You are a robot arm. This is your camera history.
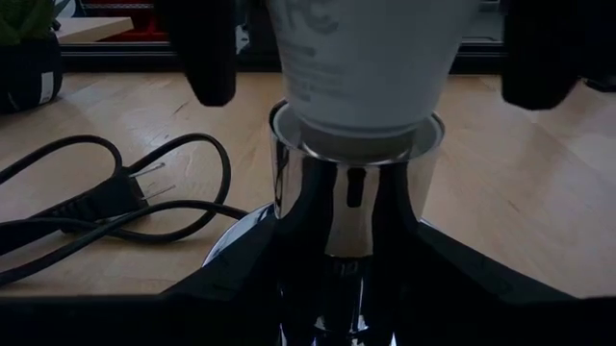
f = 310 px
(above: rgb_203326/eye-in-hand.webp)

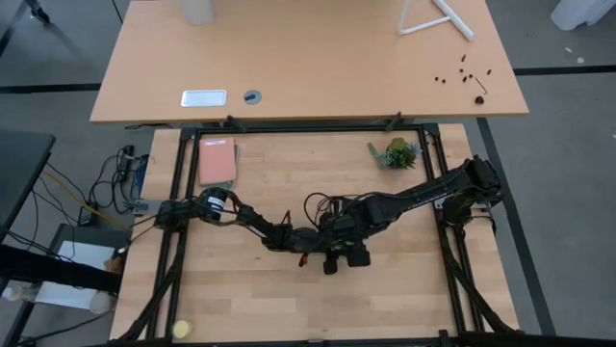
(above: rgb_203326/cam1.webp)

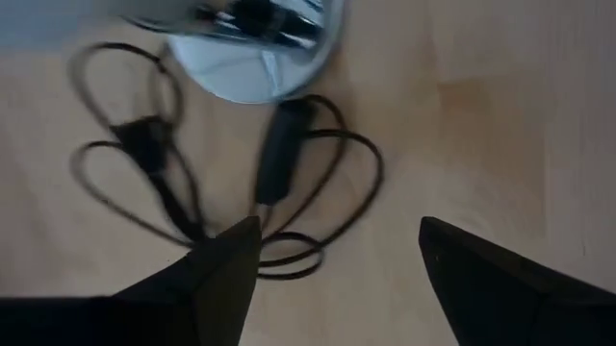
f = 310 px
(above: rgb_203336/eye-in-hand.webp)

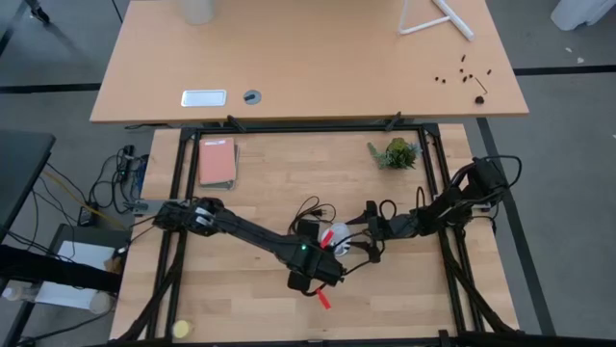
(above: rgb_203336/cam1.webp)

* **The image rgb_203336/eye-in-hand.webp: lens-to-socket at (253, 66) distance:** 18 centimeters
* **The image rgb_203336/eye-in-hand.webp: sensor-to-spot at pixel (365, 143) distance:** 18 centimeters
